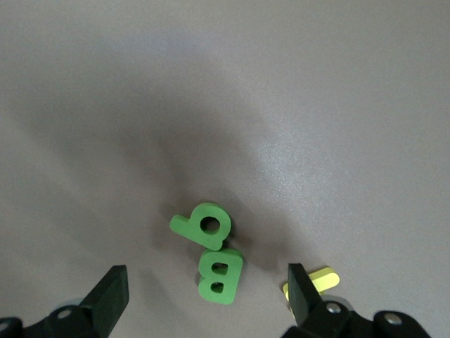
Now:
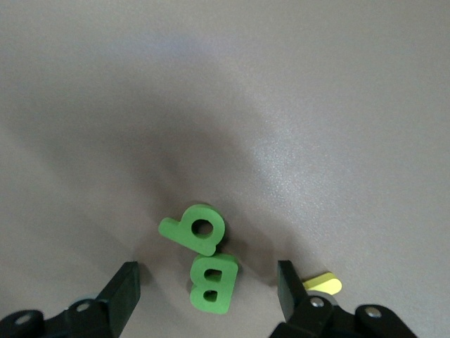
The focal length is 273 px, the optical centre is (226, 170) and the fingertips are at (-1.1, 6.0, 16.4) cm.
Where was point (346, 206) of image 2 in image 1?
[344, 205]
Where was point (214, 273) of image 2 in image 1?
[221, 266]
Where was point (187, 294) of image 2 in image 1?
[195, 286]
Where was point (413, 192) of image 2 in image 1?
[407, 193]
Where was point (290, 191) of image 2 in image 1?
[291, 191]
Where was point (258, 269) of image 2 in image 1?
[261, 263]
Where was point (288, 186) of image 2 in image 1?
[290, 186]
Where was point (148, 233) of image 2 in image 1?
[159, 229]
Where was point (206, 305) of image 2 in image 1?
[213, 296]
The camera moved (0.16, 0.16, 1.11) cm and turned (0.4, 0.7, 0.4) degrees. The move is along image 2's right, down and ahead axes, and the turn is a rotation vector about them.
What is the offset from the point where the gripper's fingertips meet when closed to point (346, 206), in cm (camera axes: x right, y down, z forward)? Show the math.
Same point in image 1: (344, 205)
Lens distortion: small
Corrected for the turn = (344, 205) rotated by (-0.4, -0.7, -0.4) degrees = (340, 206)
Disparity in x = 340 − 346 = -6 px, too small to triangulate
Estimated depth ≈ 15.1 cm
Right of the camera = (x − centre x) × depth / focal length = (346 − 226) × 15.1 / 273 = 6.6 cm
Down from the camera = (y − centre y) × depth / focal length = (206 − 170) × 15.1 / 273 = 2.0 cm
Offset = (right, down, depth) − fingertips = (6.6, 2.0, 15.1) − (-1.1, 6.0, 16.4) = (7.7, -4.0, -1.3) cm
Is that point where the fingertips would close? no
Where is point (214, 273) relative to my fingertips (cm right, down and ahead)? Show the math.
Same point in image 1: (221, 266)
Lens distortion: small
Corrected for the turn = (221, 266) rotated by (-0.4, -0.7, -0.4) degrees = (218, 268)
Disparity in y = 268 − 273 = -5 px, too small to triangulate
Estimated depth ≈ 14.9 cm
Right of the camera = (x − centre x) × depth / focal length = (214 − 226) × 14.9 / 273 = -0.7 cm
Down from the camera = (y − centre y) × depth / focal length = (273 − 170) × 14.9 / 273 = 5.6 cm
Offset = (right, down, depth) − fingertips = (-0.7, 5.6, 14.9) − (-1.1, 6.0, 16.4) = (0.4, -0.4, -1.5) cm
Is that point where the fingertips would close? yes
